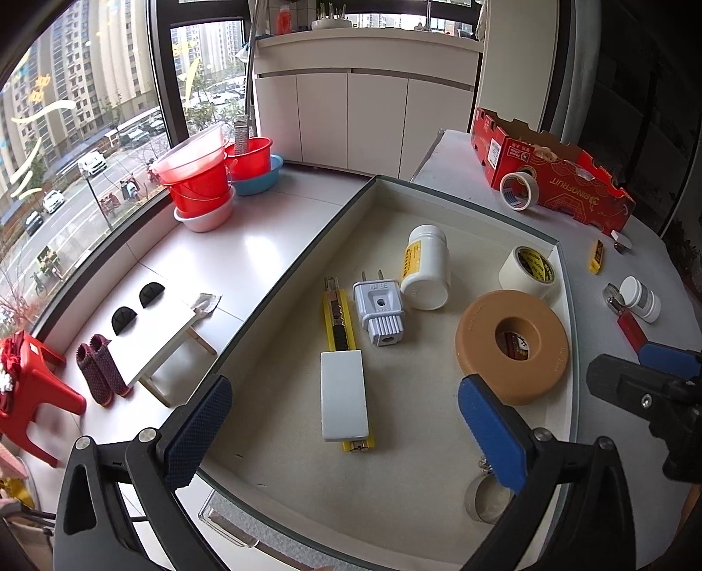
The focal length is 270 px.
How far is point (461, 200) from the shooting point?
23.6 cm

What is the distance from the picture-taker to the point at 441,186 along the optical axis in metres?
0.325

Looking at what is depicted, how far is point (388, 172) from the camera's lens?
4.139 ft

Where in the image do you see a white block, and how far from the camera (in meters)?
(343, 402), 0.130 meters

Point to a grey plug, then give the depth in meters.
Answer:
[380, 312], 0.167 meters

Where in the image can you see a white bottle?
(427, 267)

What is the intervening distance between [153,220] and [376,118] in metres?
1.182

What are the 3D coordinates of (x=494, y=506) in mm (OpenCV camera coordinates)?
(88, 121, 105)

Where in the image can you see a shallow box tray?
[307,246]

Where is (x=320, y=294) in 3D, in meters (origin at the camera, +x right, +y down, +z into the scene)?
(-0.018, -0.004, 0.197)

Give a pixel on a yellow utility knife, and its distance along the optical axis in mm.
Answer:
(338,325), 172 mm

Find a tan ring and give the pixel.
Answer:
(511,347)

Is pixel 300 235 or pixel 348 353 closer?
pixel 348 353

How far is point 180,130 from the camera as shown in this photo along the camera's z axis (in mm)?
967

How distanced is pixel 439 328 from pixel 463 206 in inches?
5.37

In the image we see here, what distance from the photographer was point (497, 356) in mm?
142

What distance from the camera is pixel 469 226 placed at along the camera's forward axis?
0.248m

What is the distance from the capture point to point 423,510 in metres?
0.109

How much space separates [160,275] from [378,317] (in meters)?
1.153

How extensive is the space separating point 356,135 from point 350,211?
47.21 inches

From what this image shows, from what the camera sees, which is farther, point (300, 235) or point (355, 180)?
point (355, 180)

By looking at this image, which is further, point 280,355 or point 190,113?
point 190,113

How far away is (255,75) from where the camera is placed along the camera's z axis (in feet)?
3.449
